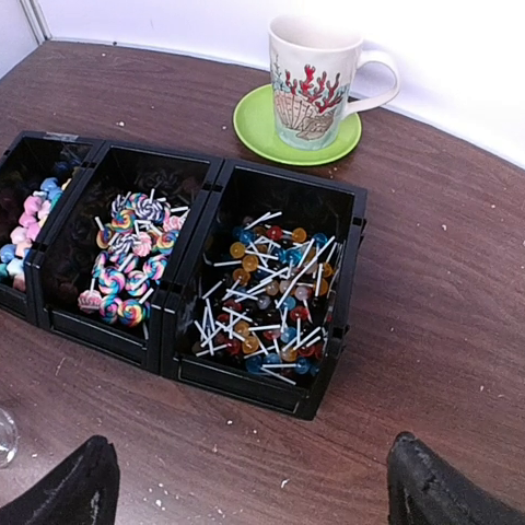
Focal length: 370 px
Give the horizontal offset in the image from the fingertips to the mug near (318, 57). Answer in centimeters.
right by 6.2

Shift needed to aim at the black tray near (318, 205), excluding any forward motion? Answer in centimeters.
right by 6.0; up by 0.6

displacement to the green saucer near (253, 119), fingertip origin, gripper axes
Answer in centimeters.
right by 0.7; up by 7.1; forward by 39.8

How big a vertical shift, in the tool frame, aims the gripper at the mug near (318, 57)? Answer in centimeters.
up by 13.4

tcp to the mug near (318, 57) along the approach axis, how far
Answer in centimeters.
27.2

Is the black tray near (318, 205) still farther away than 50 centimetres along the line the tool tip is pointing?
no

